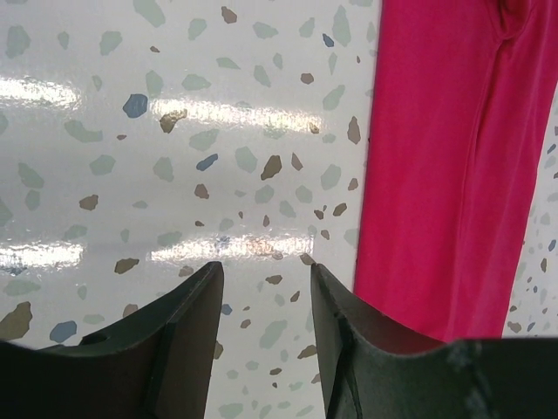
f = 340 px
Give the depth of the spot at column 128, row 280 relative to the camera. Use centimetres.
21.8
Compared with the spot at column 391, row 312, is the spot at column 222, row 133 closer to the camera?
yes
Compared with the spot at column 361, row 209, is the spot at column 44, row 88 closer to the camera?
yes
What depth would a depth sensor at the camera report for the spot at column 269, row 217? Use centimetres.
25.0
How far away from the viewer does the spot at column 70, row 100 sit? Use centimetres.
18.8
